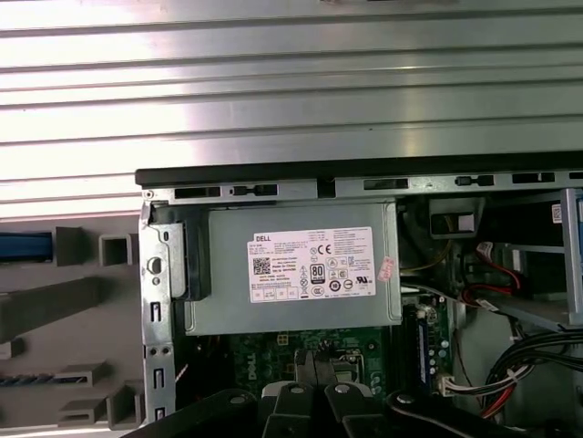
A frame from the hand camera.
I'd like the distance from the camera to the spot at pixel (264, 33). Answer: around 38 cm
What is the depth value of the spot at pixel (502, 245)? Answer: around 30 cm
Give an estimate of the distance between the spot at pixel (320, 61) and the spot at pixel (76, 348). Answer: around 39 cm
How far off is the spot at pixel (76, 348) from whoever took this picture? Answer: around 37 cm
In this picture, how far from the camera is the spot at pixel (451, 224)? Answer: around 23 cm
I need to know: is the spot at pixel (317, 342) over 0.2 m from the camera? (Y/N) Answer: Y
